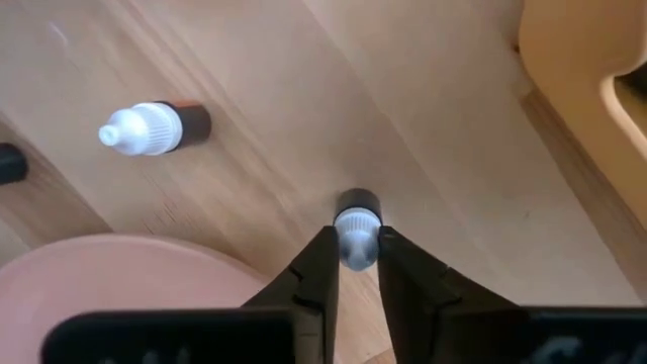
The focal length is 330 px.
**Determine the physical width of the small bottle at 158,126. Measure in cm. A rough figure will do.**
2 centimetres

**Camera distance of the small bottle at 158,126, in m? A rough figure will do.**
0.10 metres

